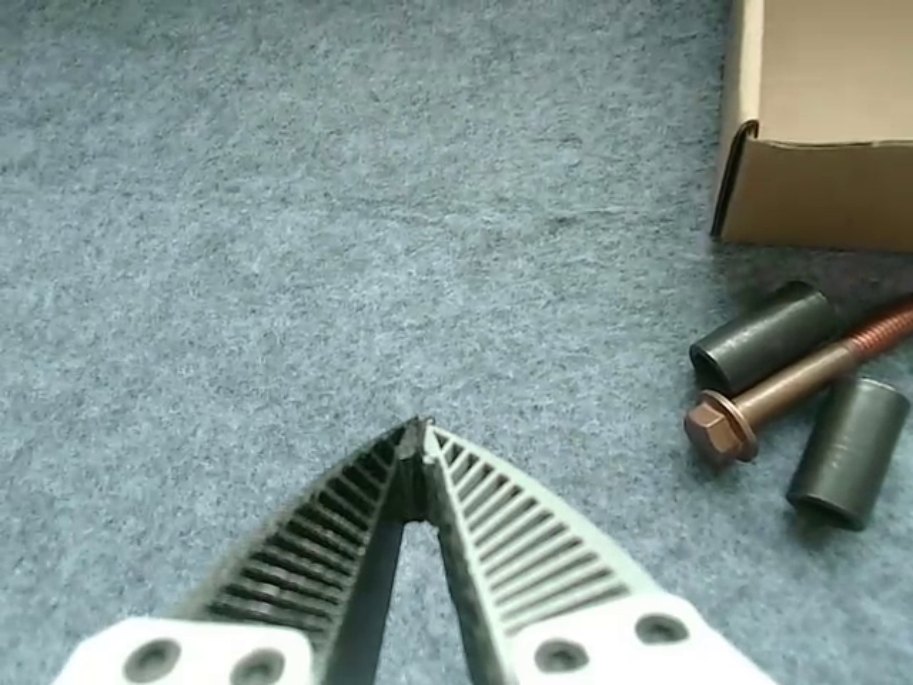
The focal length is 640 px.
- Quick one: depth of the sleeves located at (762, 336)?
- About 17 centimetres.
